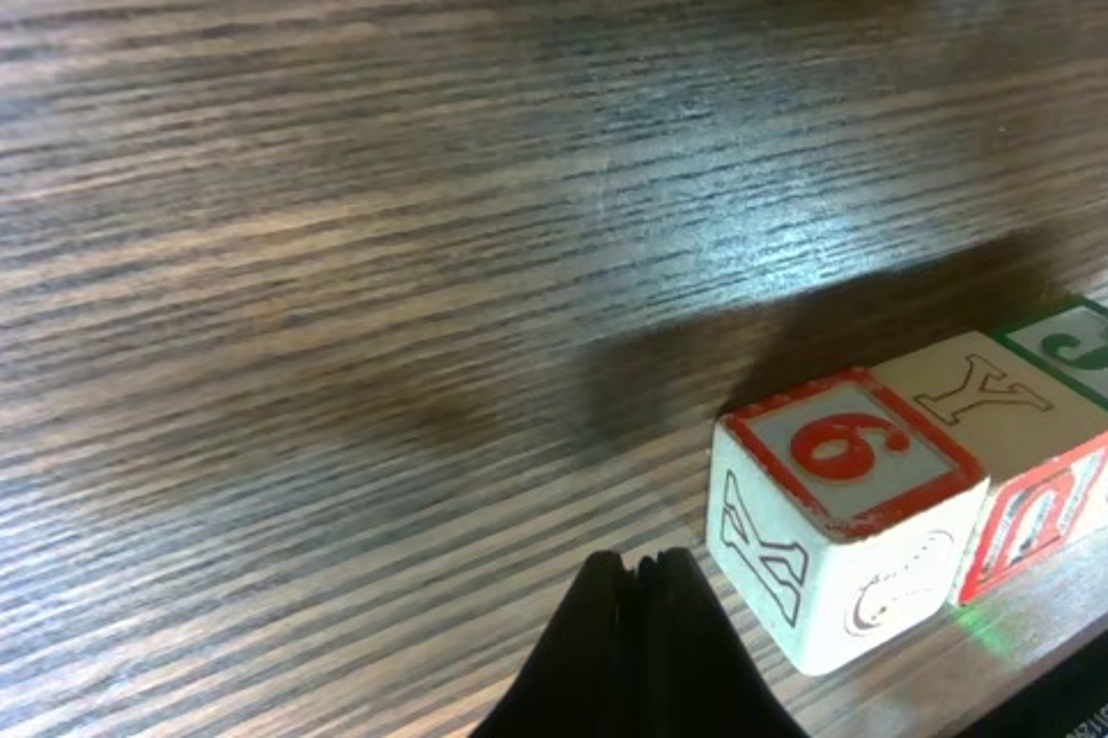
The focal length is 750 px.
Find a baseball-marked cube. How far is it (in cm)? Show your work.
Pixel: (844, 483)
Opposite edges: (776, 397), (912, 623)
Apparent size = √((912 − 776)² + (623 − 397)²) = 264 px
Actual size ≈ 3.9 cm
Depth = focal length × actual size / apparent size = 750 × 3.9 / 264 = 11.1 cm
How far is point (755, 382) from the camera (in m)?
0.115
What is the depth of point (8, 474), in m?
0.069
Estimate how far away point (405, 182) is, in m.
0.073
